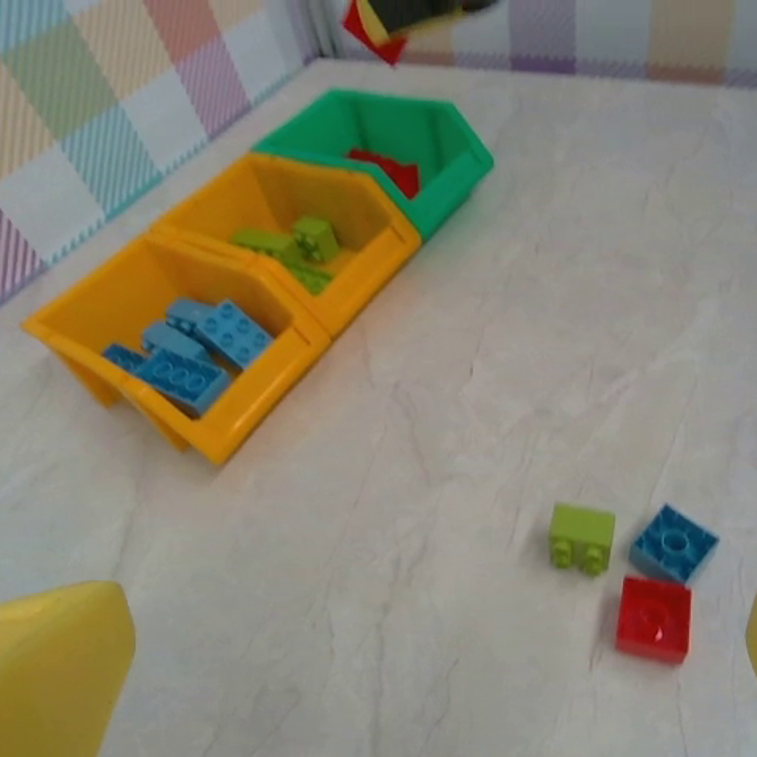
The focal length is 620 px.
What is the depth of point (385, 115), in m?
0.583
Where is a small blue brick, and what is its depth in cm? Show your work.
Location: (227, 330)
Endpoints: (218, 352), (248, 318)
Size in pixels = √((248 - 218)² + (352 - 318)²) = 45 px
Actual size ≈ 3.3 cm
Depth = focal length × actual size / size in pixels = 620 × 3.3 / 45 = 45.5 cm
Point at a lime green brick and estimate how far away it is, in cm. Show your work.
Location: (581, 532)
Endpoints: (550, 533), (610, 546)
Size in pixels = √((610 - 550)² + (546 - 533)²) = 61 px
Actual size ≈ 3.0 cm
Depth = focal length × actual size / size in pixels = 620 × 3.0 / 61 = 30.5 cm
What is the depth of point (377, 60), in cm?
89.7
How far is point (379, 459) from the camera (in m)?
0.404
